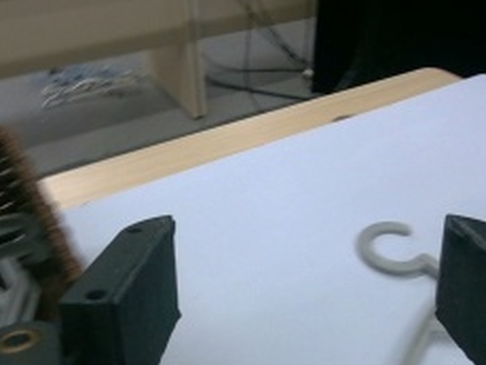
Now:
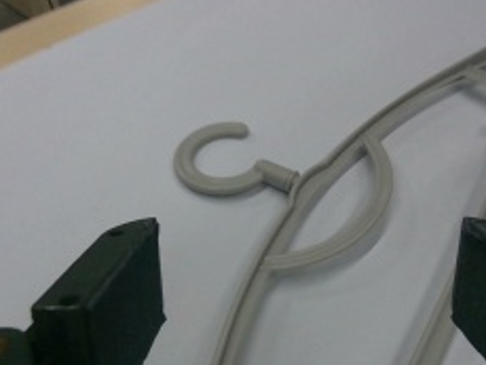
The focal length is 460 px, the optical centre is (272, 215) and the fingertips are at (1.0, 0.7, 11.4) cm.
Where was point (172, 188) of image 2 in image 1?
[354, 262]
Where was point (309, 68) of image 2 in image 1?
[458, 192]
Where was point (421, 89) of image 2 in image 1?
out of view
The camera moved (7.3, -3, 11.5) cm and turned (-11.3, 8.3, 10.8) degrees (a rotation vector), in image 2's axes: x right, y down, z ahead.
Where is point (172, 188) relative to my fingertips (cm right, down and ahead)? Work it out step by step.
In image 1: (354, 262)
Lens distortion: small
With the camera's turn undone = (354, 262) rotated by (11.3, -8.3, -10.8) degrees = (286, 162)
Disparity in x = 286 − 172 = 114 px
Pixels from centre = 286 − 272 = 14 px
Depth = (focal length × move right − pixels from centre × move ahead) / disparity = (460 × 7.3 − 14 × 11.5) / 114 = (3358 − 161) / 114 = 3197 / 114 = 28.0 cm
Right of the camera = (x − centre x) × depth / focal length = (172 − 272) × 28.0 / 460 = -6.1 cm
Down from the camera = (y − centre y) × depth / focal length = (188 − 215) × 28.0 / 460 = -1.6 cm
From the fingertips = (right, down, depth) − fingertips = (-6.1, -1.6, 28.0) − (1.0, 0.7, 11.4) = (-7.1, -2.3, 16.6) cm
Would the fingertips close on that exact spot? no
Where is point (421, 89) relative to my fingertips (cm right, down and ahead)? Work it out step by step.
In image 1: out of view, so can't triangulate
Estimated depth ≈ 31.7 cm
Right of the camera = (x − centre x) × depth / focal length = (421 − 272) × 31.7 / 460 = 10.3 cm
Down from the camera = (y − centre y) × depth / focal length = (89 − 215) × 31.7 / 460 = -8.7 cm
From the fingertips = (right, down, depth) − fingertips = (10.3, -8.7, 31.7) − (1.0, 0.7, 11.4) = (9.3, -9.4, 20.3) cm
Would the fingertips close on that exact spot? no
